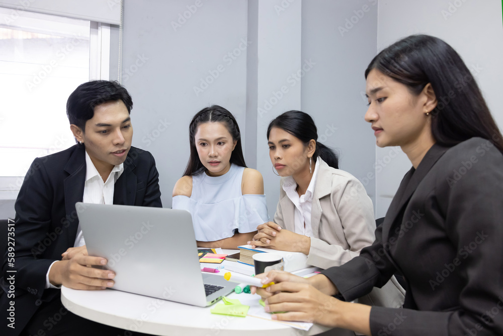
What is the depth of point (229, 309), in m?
0.910
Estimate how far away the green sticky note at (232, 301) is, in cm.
97.9
